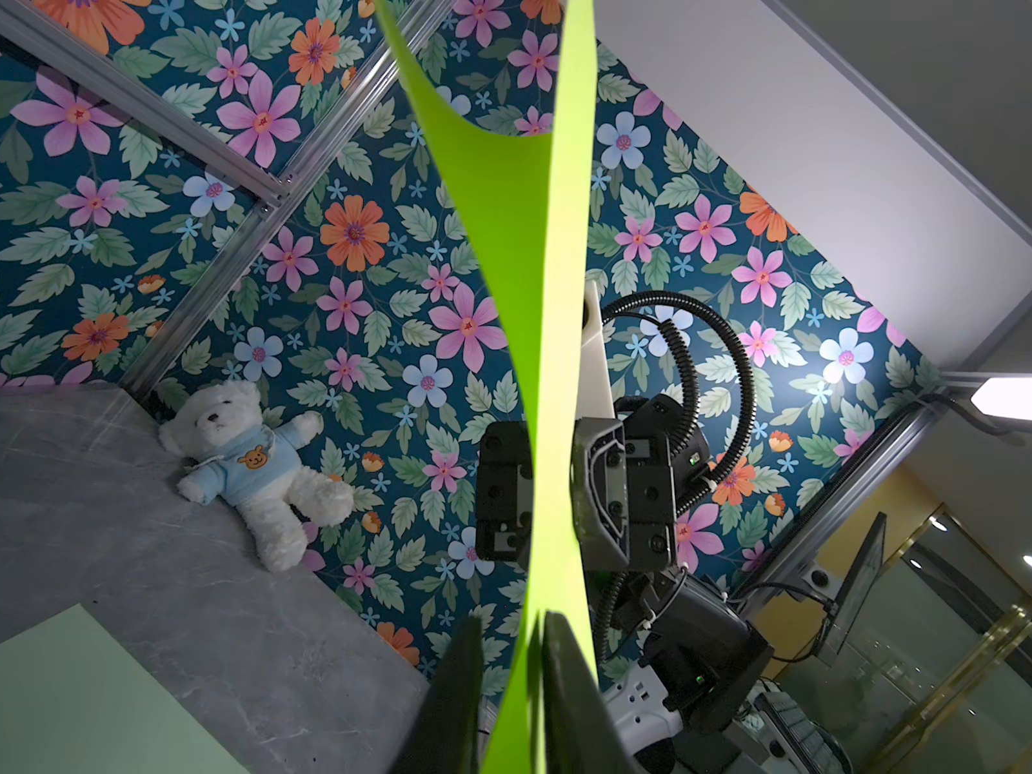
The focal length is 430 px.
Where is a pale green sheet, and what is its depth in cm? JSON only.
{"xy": [51, 705], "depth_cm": 37.7}
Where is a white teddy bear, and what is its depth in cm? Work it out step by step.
Location: (249, 469)
Edge pixels: (188, 400), (332, 525)
Apparent size = √((332 − 188)² + (525 − 400)²) = 191 px
Actual size ≈ 29.7 cm
Distance from the camera = focal length × actual size ÷ apparent size = 430 × 29.7 ÷ 191 = 66.9 cm
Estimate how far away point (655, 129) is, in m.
0.721
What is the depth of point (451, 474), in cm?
78.2
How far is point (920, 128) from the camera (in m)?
0.747
